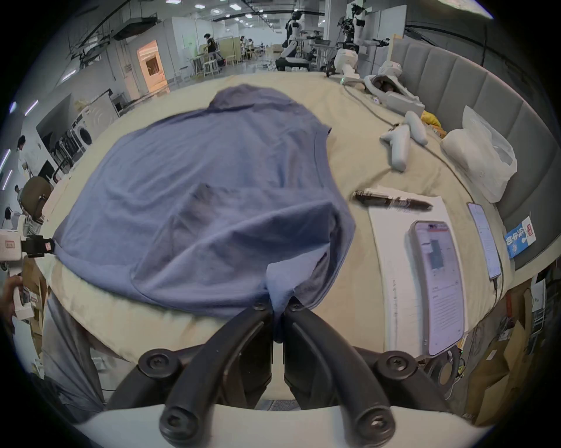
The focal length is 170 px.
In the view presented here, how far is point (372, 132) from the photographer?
0.303 meters

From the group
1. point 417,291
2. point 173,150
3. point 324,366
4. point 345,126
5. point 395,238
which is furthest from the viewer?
point 345,126

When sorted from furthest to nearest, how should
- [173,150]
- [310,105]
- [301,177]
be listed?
[310,105] → [173,150] → [301,177]

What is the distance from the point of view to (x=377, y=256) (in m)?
0.170

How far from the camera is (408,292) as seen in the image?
0.144 metres

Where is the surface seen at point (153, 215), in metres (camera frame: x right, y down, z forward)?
(-0.188, -0.014, 0.199)

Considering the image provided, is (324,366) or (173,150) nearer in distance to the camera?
(324,366)

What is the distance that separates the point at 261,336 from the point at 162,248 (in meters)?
0.169

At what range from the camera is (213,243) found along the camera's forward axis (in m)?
0.161

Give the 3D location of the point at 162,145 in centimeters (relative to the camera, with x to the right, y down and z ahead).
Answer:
(-27.7, -18.4, 29.5)

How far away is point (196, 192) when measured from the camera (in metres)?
0.206

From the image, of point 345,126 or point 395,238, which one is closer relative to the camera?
point 395,238

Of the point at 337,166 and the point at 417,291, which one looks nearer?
the point at 417,291

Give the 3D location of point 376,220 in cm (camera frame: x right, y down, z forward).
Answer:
(12.3, -0.5, 19.2)

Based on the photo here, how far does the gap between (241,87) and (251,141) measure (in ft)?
0.807

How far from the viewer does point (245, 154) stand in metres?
0.250

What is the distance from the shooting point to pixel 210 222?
0.634ft

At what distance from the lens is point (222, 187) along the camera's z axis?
0.216 m

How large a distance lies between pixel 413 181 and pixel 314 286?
10.16 inches

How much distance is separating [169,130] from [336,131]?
42.4 cm

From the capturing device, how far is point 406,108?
1.105 ft

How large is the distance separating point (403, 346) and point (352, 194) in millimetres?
203

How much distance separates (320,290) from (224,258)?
102 millimetres
